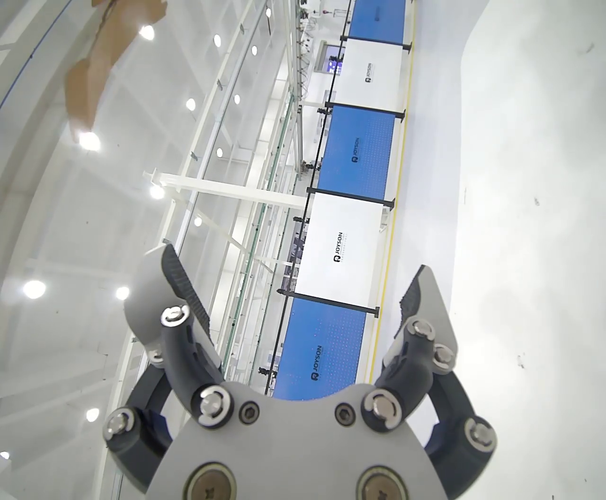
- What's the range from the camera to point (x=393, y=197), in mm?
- 2972 mm.
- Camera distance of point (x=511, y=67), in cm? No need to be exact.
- 29 cm.
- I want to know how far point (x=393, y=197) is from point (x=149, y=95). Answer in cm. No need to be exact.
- 408 cm.
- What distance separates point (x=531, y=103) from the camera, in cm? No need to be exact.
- 25 cm.
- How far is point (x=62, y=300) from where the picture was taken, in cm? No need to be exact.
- 286 cm.
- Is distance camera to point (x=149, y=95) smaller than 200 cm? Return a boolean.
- False
